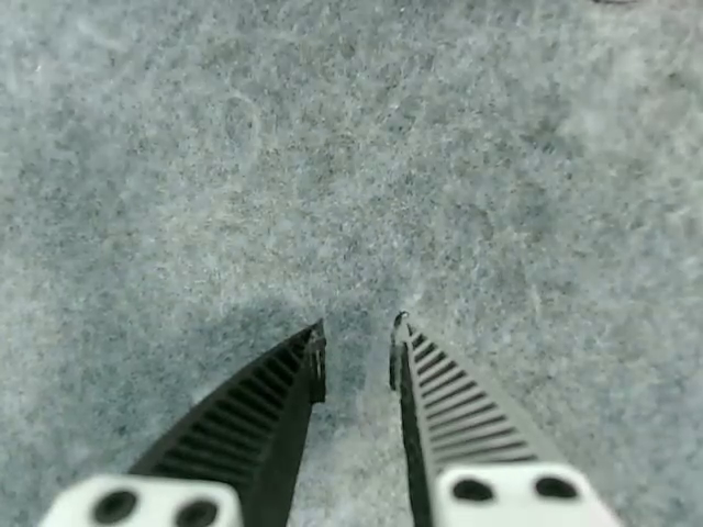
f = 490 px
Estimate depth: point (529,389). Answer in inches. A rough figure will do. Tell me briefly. Close to 5 inches.
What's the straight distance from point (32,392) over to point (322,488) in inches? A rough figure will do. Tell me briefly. Straight line: 4 inches.
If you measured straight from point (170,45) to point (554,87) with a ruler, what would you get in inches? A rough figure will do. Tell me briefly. Just about 4 inches.
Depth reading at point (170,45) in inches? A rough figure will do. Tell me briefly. Roughly 6 inches.
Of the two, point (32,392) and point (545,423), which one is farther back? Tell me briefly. Point (32,392) lies farther out.
